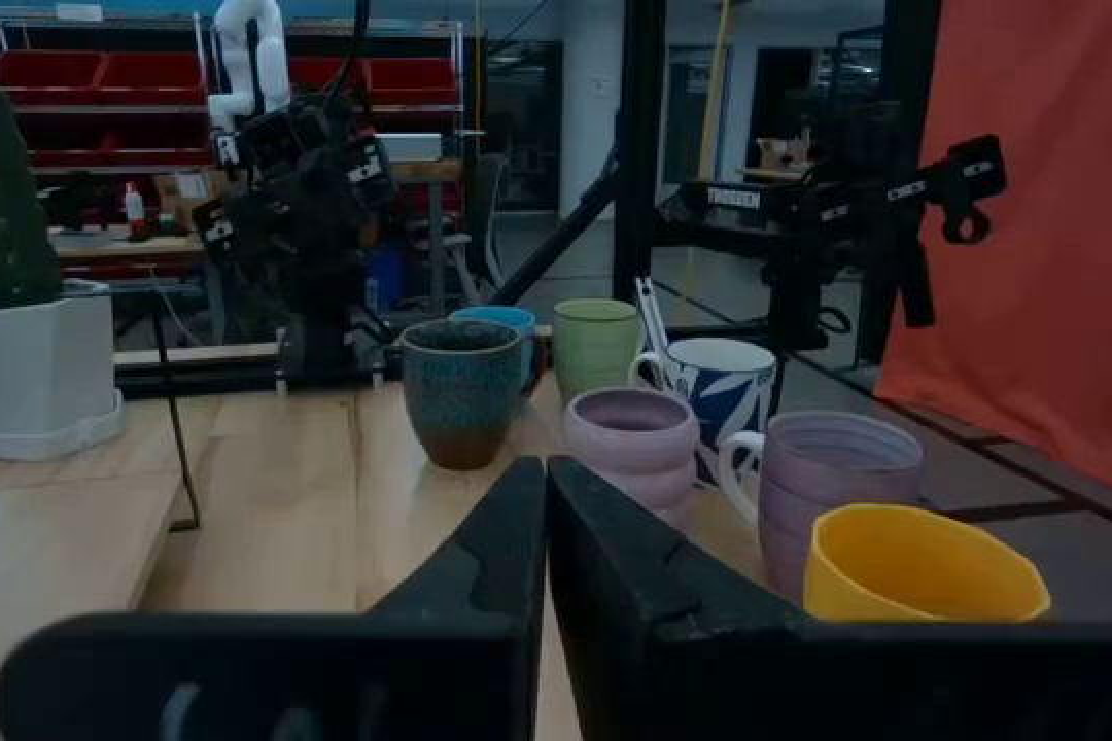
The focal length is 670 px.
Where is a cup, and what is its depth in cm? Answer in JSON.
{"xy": [907, 565], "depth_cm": 32.9}
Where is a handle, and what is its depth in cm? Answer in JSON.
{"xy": [746, 439], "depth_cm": 44.0}
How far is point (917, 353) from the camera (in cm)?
324.1
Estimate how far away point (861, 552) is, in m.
0.33
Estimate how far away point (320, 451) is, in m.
0.62
